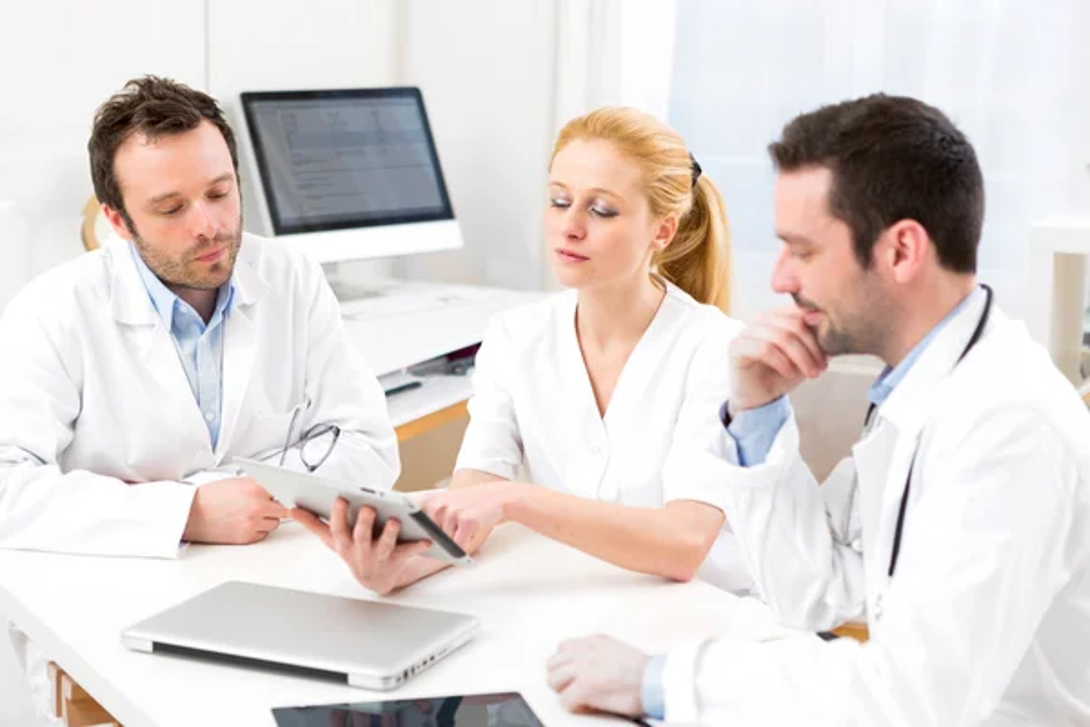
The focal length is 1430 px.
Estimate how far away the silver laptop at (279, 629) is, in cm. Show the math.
Edge pixels: (122, 640), (477, 622)
True span ~ 35.9 cm
Span in the image = sqrt((477 - 122)**2 + (640 - 622)**2) = 355 px
Depth = focal length * true span / span in the image = 1430 * 35.9 / 355 = 144.6 cm
